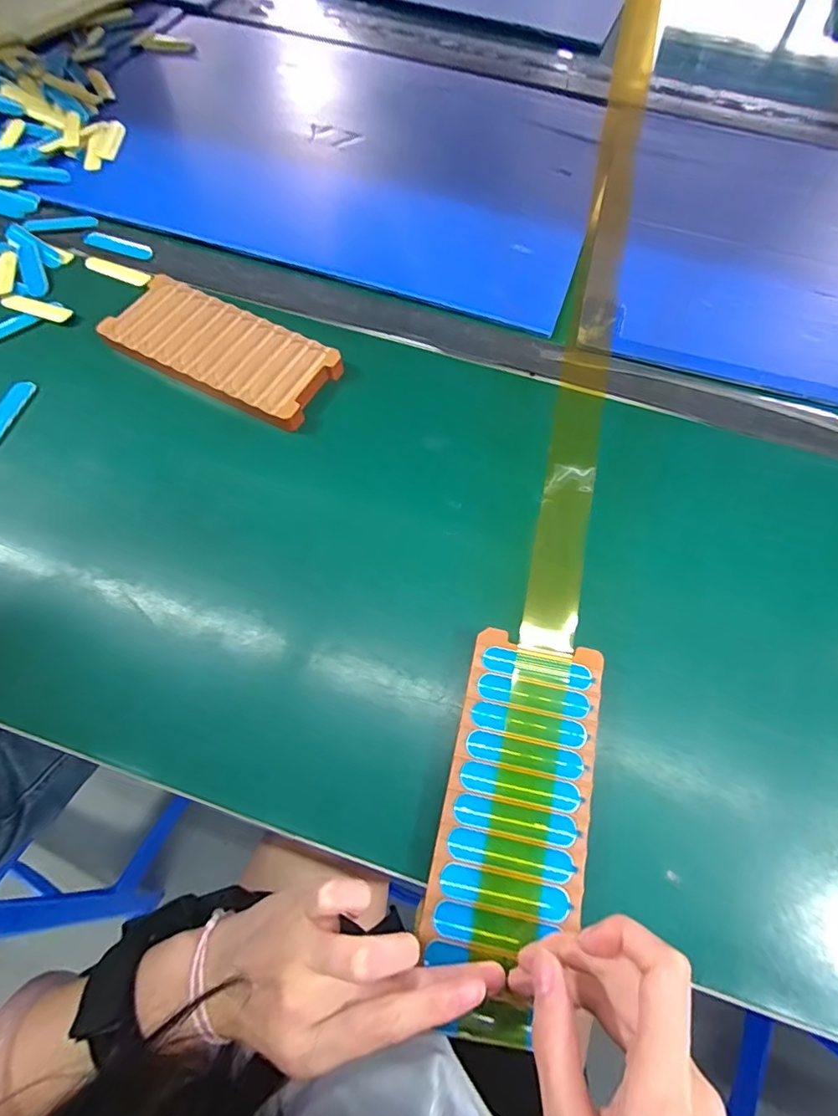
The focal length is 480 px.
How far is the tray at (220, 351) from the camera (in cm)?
37.0
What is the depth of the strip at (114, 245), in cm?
41.7
